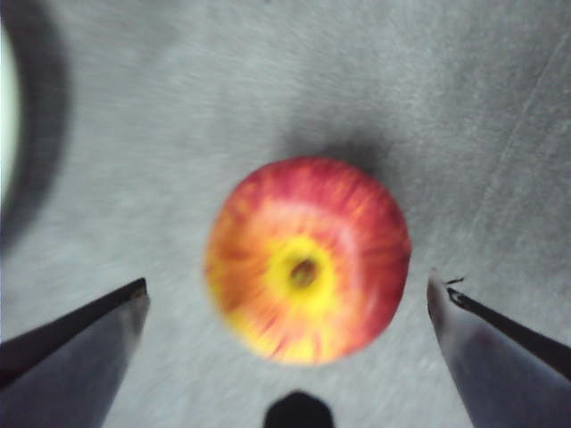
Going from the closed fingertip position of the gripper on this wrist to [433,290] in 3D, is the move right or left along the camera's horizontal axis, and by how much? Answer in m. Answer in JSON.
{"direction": "right", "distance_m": 0.046}

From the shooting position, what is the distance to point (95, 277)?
0.209 metres

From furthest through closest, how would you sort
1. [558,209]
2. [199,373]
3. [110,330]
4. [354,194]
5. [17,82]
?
[17,82], [199,373], [558,209], [354,194], [110,330]

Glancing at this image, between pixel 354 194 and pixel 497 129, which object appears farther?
pixel 497 129

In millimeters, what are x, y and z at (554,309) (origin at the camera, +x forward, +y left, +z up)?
(170, -110, -41)

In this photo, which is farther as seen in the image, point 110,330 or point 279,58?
point 279,58

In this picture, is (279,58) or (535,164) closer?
(535,164)

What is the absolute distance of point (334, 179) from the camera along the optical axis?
12.7cm

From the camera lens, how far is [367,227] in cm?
12.2

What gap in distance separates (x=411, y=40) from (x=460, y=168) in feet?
0.208

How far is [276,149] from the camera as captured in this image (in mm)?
195

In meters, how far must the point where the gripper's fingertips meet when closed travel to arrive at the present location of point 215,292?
0.026

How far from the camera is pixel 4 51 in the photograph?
0.208 meters

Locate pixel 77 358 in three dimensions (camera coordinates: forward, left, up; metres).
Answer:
(0.092, 0.049, -0.033)

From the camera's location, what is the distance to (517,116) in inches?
6.92

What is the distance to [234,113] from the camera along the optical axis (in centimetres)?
20.0

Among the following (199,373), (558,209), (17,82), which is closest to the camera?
(558,209)

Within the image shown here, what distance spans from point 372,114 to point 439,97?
0.099ft

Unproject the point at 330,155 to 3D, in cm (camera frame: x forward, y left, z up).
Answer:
(19.0, -1.8, 2.7)

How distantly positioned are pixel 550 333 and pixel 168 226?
0.180m

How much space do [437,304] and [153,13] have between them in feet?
0.646

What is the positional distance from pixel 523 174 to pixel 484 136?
23 millimetres

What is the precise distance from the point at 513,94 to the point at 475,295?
0.090m

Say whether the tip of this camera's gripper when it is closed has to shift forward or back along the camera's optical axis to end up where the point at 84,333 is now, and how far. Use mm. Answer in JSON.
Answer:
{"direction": "back", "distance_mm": 40}

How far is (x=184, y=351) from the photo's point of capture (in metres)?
0.199

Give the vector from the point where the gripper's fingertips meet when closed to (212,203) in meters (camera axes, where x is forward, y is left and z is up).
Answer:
(0.066, 0.040, 0.030)

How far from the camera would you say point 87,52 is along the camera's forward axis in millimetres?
217
